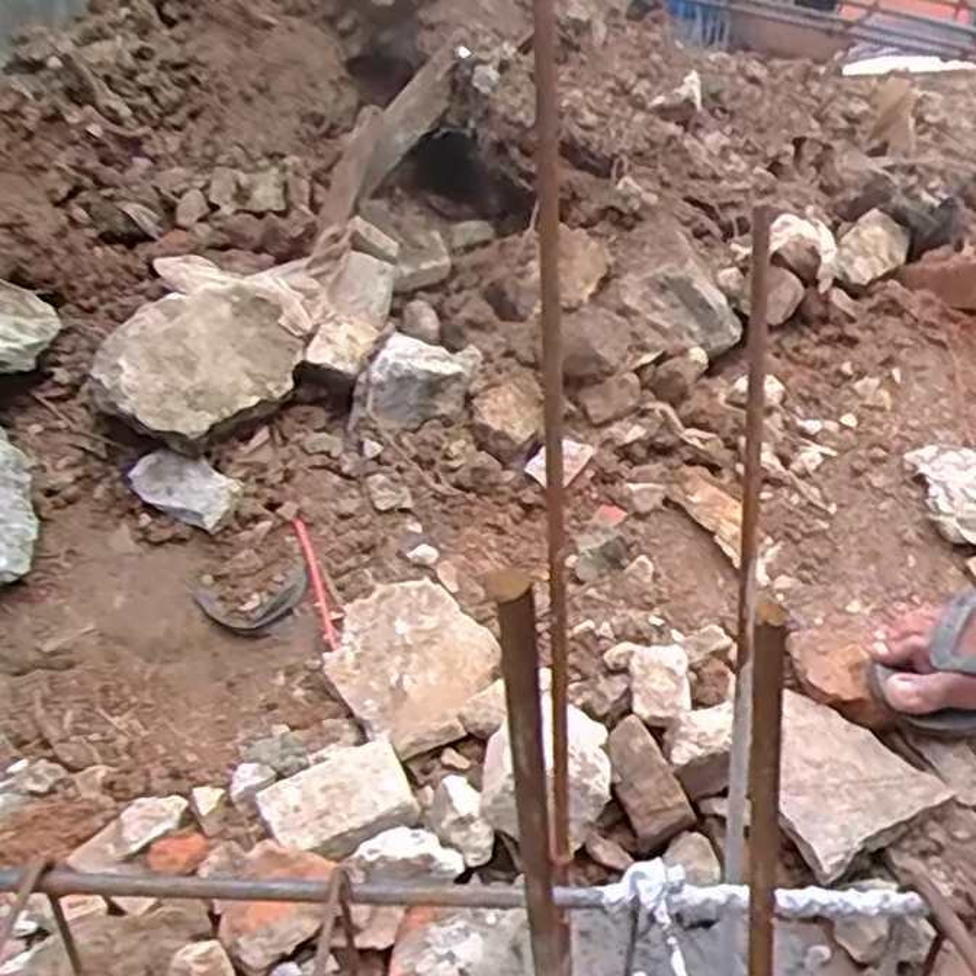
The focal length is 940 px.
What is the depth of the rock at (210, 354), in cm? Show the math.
Endpoints: (95, 402), (284, 312)
True size ≈ 20.8 cm
Size in the image = √((284 - 95)² + (402 - 312)²) = 209 px
Depth = focal length × true size / size in the image = 940 × 20.8 / 209 = 93.6 cm
